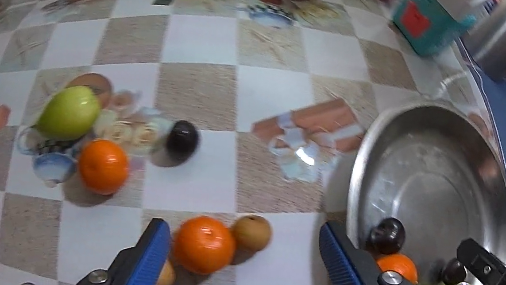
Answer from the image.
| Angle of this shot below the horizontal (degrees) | 66 |
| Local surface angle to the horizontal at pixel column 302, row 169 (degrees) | 0 |
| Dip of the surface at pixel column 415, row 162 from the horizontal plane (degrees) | 3 |
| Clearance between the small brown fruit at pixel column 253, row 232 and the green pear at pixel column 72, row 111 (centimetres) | 12.4 |
